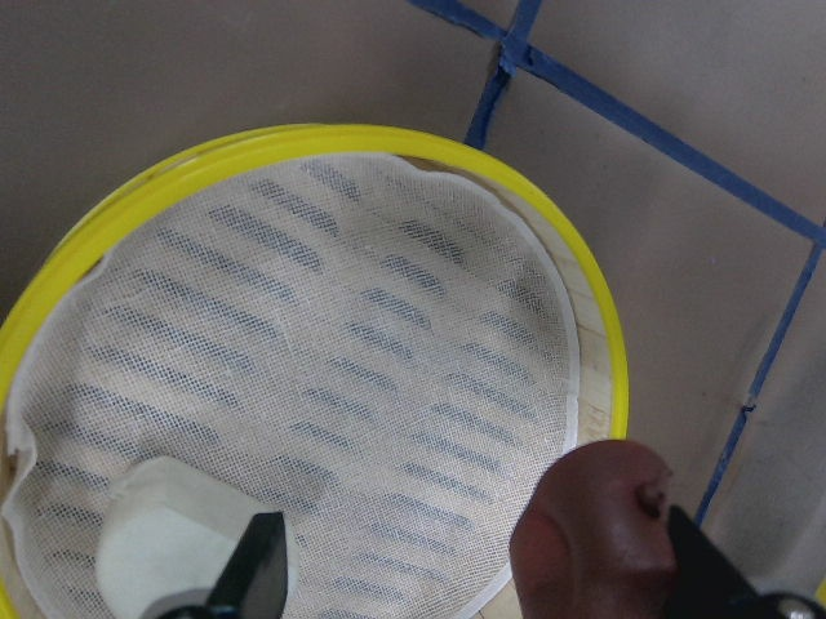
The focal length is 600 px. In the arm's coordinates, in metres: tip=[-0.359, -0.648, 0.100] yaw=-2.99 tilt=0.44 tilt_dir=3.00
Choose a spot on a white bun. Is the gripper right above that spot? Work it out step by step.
White bun: pixel (169, 542)
Spot straight below the gripper: (364, 417)
Gap right in the picture ~ -0.073 m
Gap up in the picture ~ -0.029 m
Picture right, in the arm's axes = (cos(yaw), sin(yaw)) = (cos(-2.99), sin(-2.99)) = (-0.989, -0.151)
Picture up, in the arm's axes = (-sin(yaw), cos(yaw)) = (0.151, -0.989)
Move = gap right * picture right + gap up * picture up = -0.073 * (-0.989, -0.151) + (-0.029) * (0.151, -0.989) = (0.068, 0.040) m
Goal = tip + move = (-0.359, -0.648) + (0.068, 0.040) = (-0.291, -0.608) m
Length of the move = sqrt(0.068**2 + 0.040**2) = 0.079 m
Lined up (within 0.02 m)? 0.079 >= 0.02, so no
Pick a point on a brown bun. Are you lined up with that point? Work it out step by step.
Brown bun: pixel (594, 529)
Spot straight below the gripper: (364, 417)
Gap right in the picture ~ 0.021 m
Gap up in the picture ~ 0.009 m, after correcting for the viewing angle (in raw pixels, the point is below the landing spot)
Picture right, in the arm's axes = (cos(yaw), sin(yaw)) = (cos(-2.99), sin(-2.99)) = (-0.989, -0.151)
Picture up, in the arm's axes = (-sin(yaw), cos(yaw)) = (0.151, -0.989)
Move = gap right * picture right + gap up * picture up = 0.021 * (-0.989, -0.151) + 0.009 * (0.151, -0.989) = (-0.019, -0.012) m
Goal = tip + move = (-0.359, -0.648) + (-0.019, -0.012) = (-0.378, -0.660) m
Length of the move = sqrt((-0.019)**2 + (-0.012)**2) = 0.022 m
Lined up (within 0.02 m)? 0.022 >= 0.02, so no
